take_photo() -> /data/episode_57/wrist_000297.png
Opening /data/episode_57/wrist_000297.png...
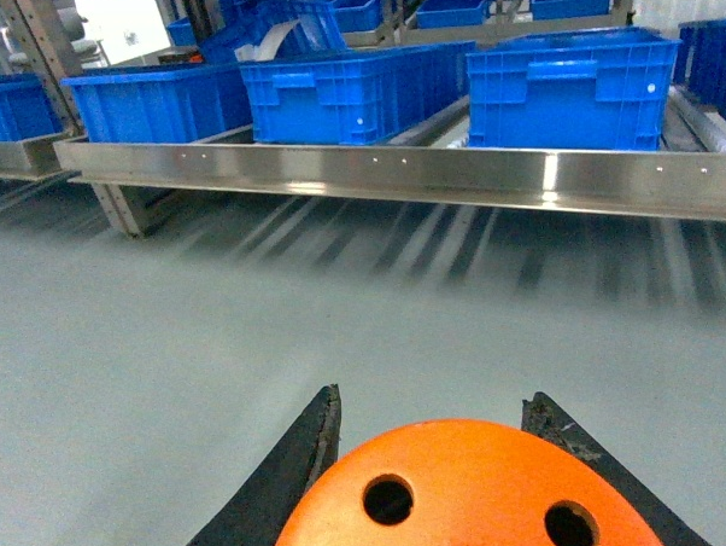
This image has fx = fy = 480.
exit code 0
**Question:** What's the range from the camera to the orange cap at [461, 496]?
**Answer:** 6.1 centimetres

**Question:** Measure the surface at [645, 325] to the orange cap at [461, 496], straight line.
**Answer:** 110.1 centimetres

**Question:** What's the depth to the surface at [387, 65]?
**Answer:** 103.7 centimetres

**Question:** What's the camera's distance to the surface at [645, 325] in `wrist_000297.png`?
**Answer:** 99.2 centimetres

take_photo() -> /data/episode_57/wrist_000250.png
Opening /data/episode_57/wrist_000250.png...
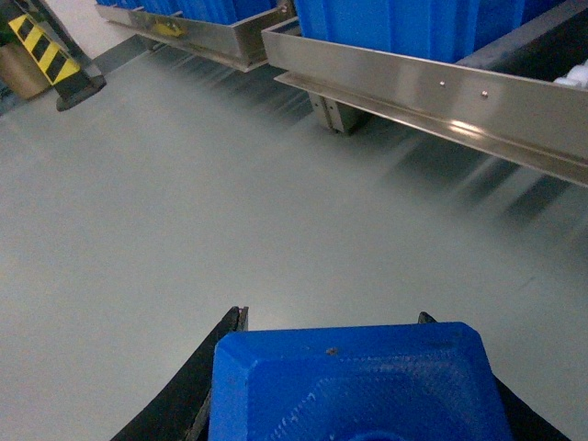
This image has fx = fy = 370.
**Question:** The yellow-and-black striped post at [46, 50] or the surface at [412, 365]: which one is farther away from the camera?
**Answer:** The yellow-and-black striped post at [46, 50]

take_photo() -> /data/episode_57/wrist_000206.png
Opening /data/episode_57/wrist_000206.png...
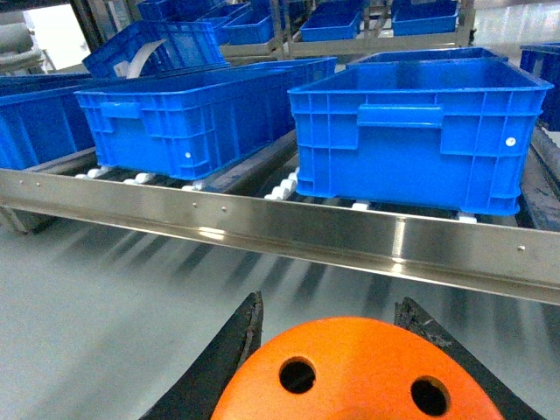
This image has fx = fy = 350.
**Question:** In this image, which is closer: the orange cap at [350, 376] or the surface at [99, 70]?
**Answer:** The orange cap at [350, 376]

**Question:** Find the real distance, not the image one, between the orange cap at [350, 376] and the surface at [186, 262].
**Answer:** 106.7 centimetres

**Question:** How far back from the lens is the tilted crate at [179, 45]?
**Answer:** 126.6 centimetres

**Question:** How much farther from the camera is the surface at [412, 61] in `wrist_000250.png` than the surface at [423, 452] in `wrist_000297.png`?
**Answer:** 44.2 centimetres

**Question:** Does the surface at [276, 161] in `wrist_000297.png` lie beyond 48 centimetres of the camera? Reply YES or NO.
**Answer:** YES

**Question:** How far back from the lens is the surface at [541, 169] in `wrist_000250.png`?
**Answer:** 43.1 centimetres

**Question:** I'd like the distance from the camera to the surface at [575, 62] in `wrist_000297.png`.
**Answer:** 77.2 centimetres

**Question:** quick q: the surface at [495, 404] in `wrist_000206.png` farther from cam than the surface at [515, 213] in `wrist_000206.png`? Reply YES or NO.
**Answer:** NO

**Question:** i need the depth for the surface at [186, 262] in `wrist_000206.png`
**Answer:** 107.6 centimetres

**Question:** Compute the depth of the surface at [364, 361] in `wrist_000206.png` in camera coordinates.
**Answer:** 6.5 centimetres

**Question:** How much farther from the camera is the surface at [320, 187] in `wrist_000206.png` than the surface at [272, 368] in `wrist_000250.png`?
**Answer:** 50.5 centimetres

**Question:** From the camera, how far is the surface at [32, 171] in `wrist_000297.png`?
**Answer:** 143.0 centimetres

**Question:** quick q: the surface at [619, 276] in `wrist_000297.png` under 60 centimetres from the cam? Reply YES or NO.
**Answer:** NO

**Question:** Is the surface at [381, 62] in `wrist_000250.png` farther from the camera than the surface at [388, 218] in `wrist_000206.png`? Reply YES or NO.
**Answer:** YES

